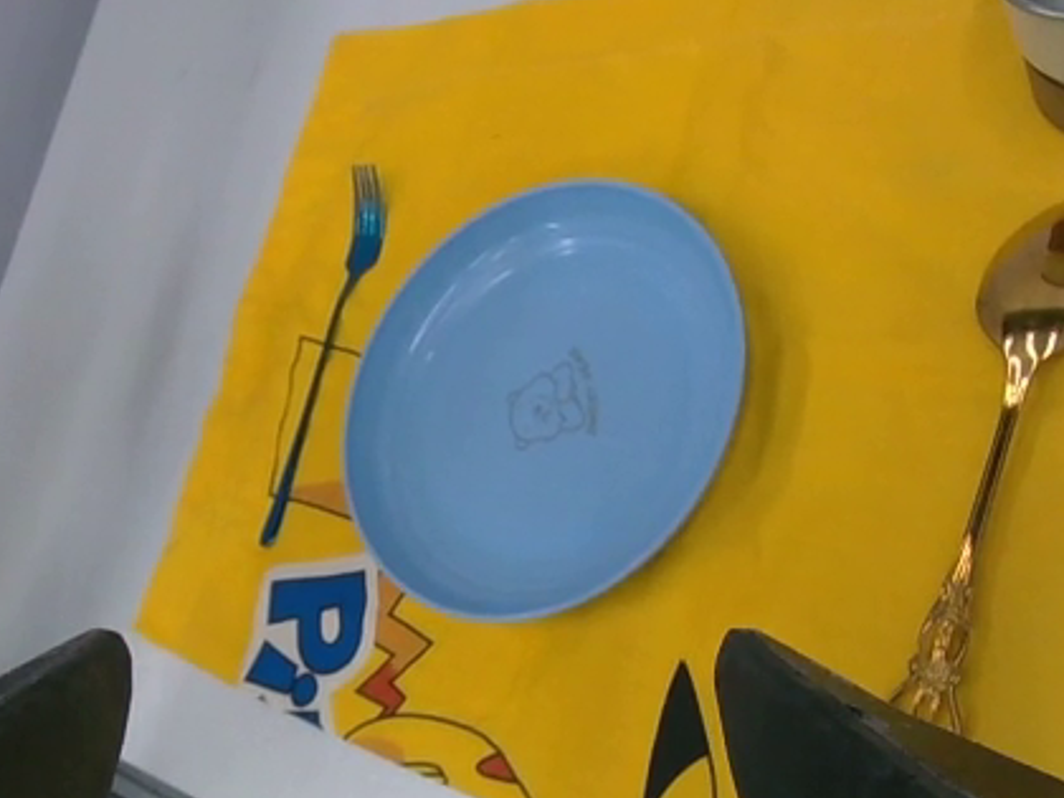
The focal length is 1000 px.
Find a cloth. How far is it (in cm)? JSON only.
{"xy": [832, 102], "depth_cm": 39.9}
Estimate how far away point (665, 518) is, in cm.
37.7
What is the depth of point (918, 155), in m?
0.372
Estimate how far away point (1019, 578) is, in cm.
31.6
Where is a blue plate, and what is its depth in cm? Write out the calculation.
Location: (551, 381)
Endpoints: (382, 563), (708, 237)
Size in the image = sqrt((708 - 382)^2 + (563 - 237)^2) = 461 px
Physical size: about 19.5 cm
Depth = focal length * physical size / size in the image = 1000 * 19.5 / 461 = 42.3 cm
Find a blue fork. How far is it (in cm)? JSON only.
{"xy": [371, 198], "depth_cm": 54.9}
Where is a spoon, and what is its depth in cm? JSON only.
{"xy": [1057, 285], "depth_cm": 32.6}
